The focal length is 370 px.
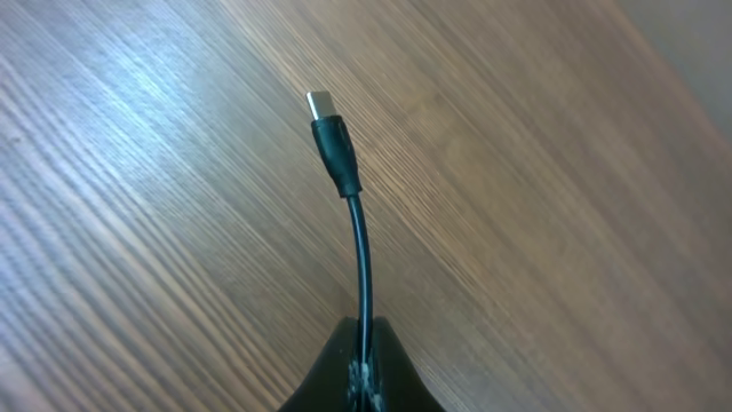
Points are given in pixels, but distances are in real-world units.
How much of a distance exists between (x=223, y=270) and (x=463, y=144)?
0.205m

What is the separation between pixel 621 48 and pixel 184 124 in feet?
1.481

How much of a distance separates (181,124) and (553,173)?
0.301m

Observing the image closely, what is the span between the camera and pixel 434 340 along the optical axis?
25.8 centimetres

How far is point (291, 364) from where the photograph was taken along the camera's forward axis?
22.3 centimetres

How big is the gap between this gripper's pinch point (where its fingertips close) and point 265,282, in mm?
148

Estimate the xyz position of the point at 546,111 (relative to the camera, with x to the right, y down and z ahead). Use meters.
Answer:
(0.168, -0.089, 0.345)

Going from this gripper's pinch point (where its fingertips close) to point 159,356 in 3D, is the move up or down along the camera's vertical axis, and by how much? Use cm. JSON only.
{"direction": "down", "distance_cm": 4.8}

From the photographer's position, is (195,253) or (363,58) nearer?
(195,253)

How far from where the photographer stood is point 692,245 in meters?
0.374

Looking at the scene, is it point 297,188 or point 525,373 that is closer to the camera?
point 297,188

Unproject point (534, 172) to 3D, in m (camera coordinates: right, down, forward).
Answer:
(0.147, -0.030, 0.324)

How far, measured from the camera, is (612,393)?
29.9cm

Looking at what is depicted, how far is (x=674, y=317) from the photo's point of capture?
0.343 m

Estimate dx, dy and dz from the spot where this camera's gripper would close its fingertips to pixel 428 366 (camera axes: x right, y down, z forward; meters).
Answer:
(0.043, 0.075, 0.157)

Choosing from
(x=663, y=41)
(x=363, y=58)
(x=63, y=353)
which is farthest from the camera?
(x=663, y=41)

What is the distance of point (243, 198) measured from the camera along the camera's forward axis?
23.5cm

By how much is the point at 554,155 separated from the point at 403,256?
182mm

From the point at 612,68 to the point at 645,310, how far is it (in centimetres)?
25.1

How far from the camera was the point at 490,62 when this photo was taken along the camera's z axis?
33.5cm

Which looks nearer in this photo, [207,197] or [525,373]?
[207,197]

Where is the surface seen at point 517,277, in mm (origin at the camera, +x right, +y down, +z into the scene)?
(119, 56, 293)

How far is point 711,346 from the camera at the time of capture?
0.351 metres

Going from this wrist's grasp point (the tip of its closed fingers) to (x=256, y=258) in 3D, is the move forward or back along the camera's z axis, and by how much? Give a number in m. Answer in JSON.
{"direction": "forward", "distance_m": 0.135}

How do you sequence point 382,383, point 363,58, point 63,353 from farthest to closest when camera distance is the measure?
1. point 363,58
2. point 63,353
3. point 382,383

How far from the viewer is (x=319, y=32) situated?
0.282m

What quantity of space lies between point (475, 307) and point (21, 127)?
0.305 m
